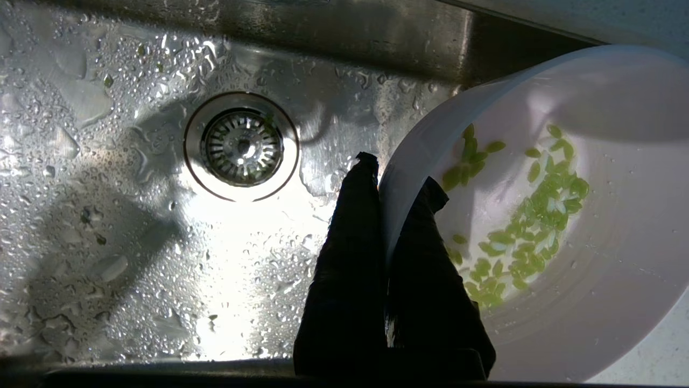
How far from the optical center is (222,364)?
1.433 ft

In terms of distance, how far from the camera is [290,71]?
1.176 ft

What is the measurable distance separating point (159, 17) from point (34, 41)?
0.108 metres

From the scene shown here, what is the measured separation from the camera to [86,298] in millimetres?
381

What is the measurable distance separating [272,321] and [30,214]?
0.906 ft

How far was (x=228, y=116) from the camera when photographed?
360 millimetres

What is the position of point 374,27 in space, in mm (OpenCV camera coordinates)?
(30, -172, 347)

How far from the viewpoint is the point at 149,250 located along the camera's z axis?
15.02 inches

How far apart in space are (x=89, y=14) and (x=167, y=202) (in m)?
0.182

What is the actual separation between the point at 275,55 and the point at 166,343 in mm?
352

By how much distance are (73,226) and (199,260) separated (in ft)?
0.419

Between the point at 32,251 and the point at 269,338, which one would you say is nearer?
the point at 32,251

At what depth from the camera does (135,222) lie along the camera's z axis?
1.213 ft

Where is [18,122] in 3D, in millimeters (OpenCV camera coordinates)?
(-301, -73, 322)

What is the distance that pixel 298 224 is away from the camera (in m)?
0.406

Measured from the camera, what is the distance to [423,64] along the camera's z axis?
378 mm

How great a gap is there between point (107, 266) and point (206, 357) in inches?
6.29

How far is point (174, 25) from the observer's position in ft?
1.062

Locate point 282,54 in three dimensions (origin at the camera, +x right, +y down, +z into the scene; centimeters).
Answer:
(-6.2, -14.8, 35.2)

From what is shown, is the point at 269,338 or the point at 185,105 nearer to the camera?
the point at 185,105
